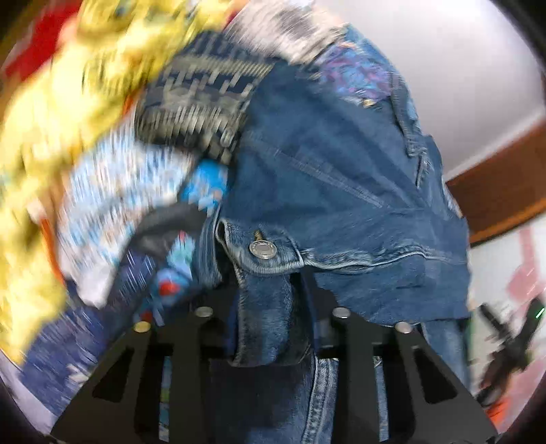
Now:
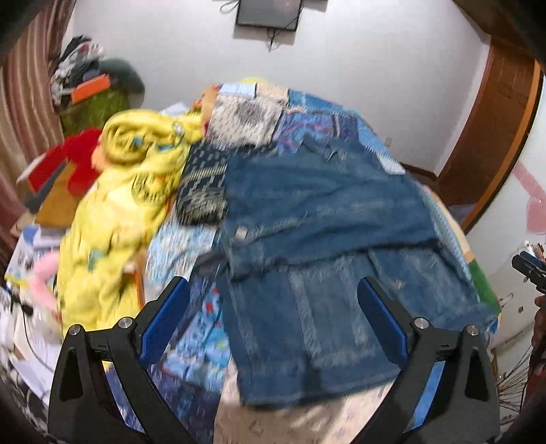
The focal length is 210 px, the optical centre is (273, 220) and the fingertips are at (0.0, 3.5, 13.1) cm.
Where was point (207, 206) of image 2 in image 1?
[187, 118]
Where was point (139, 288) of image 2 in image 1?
[50, 243]
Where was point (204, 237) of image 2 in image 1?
[164, 173]
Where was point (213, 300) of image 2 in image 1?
[157, 303]
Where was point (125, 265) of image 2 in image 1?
[28, 206]
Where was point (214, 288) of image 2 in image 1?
[164, 280]
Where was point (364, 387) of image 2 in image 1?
out of view
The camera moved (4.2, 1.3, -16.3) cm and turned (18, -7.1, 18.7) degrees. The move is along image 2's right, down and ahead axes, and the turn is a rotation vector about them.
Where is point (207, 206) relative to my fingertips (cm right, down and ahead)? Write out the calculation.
Same point in image 1: (187, 118)
Lens distortion: too large to triangulate
Depth by eye: about 34.7 cm
Right of the camera: about -11.3 cm
Down from the camera: about -2.4 cm
From the fingertips = (right, down, depth) - fingertips = (-11.3, -2.4, 34.7) - (0.0, 3.5, 13.1) = (-11.3, -5.9, 21.6) cm
Would the fingertips close on that exact spot? no
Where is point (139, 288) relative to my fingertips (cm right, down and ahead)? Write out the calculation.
Same point in image 1: (50, 243)
Lens distortion: too large to triangulate
Depth by eye: about 26.8 cm
Right of the camera: about -21.0 cm
Down from the camera: about 10.5 cm
From the fingertips = (right, down, depth) - fingertips = (-21.0, 10.5, 26.8) - (0.0, 3.5, 13.1) = (-21.0, 7.0, 13.7) cm
Would the fingertips close on that exact spot? no
